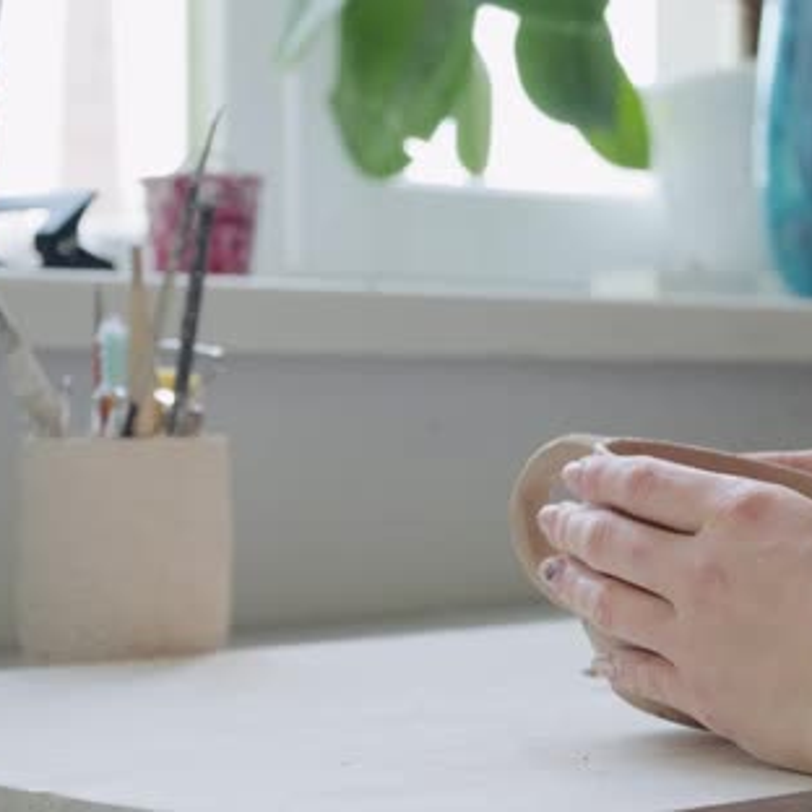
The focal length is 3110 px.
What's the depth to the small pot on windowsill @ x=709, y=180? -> Roughly 189.6cm.
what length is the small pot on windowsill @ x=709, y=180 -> It comes to about 13.2cm.
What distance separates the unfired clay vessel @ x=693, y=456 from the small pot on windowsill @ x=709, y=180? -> approx 80.5cm
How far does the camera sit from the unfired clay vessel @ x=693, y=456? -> It's 110.6cm away.
